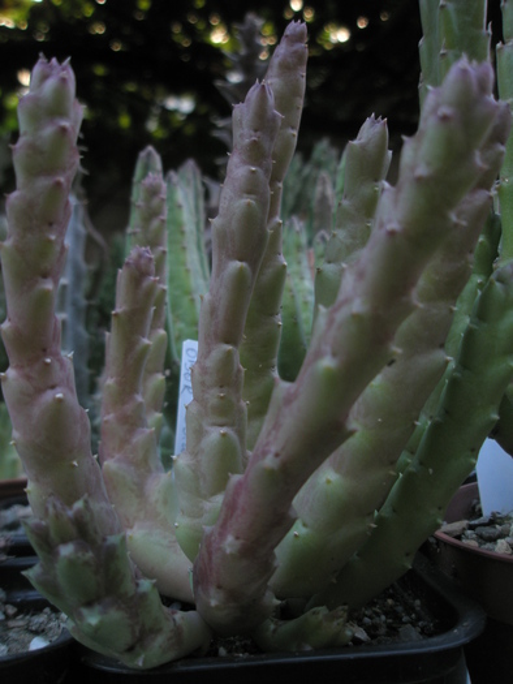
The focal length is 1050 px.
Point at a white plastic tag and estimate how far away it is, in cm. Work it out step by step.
Pixel: (184, 391)
Endpoints: (177, 454), (190, 340)
Size in pixels = √((190 - 177)² + (454 - 340)²) = 115 px
Real size ≈ 3.8 cm
Depth = focal length · real size / size in pixels = 1050 · 3.8 / 115 = 34.7 cm
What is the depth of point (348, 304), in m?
0.230
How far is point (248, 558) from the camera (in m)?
0.253
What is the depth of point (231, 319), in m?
0.276
